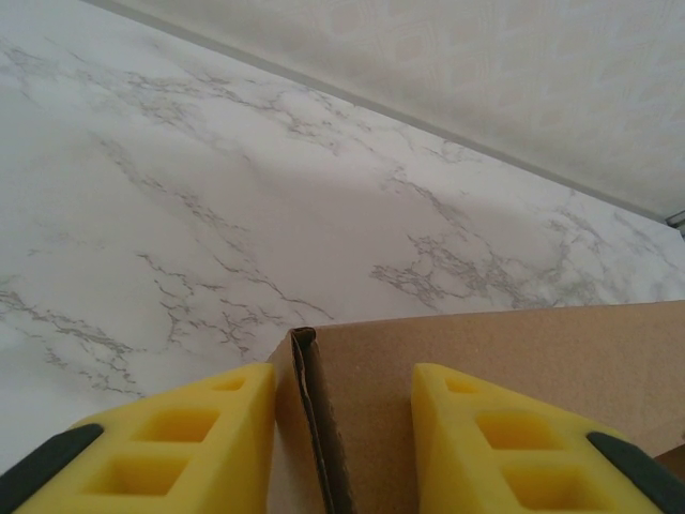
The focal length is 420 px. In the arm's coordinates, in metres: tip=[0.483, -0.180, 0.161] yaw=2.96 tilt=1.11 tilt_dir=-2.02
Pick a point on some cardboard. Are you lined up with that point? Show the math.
Cardboard: pixel (607, 364)
Where the gripper would land if it went straight down: (345, 385)
Gap right in the image ≈ 0.096 m
Gap up in the image ≈ 0.018 m
Image right, in the arm's axes = (cos(yaw), sin(yaw)) = (cos(2.96), sin(2.96)) = (-0.984, 0.181)
Image up, in the arm's axes = (-sin(yaw), cos(yaw)) = (-0.181, -0.984)
Move = gap right × image right + gap up × image up = 0.096 × (-0.984, 0.181) + 0.018 × (-0.181, -0.984) = (-0.098, 0.000) m
Target = tip + move = (0.483, -0.180) + (-0.098, 0.000) = (0.385, -0.180) m
Length of the move = √((-0.098)² + 0.000²) = 0.098 m
Lined up (within 0.02 m)? 0.098 ≥ 0.02, so no
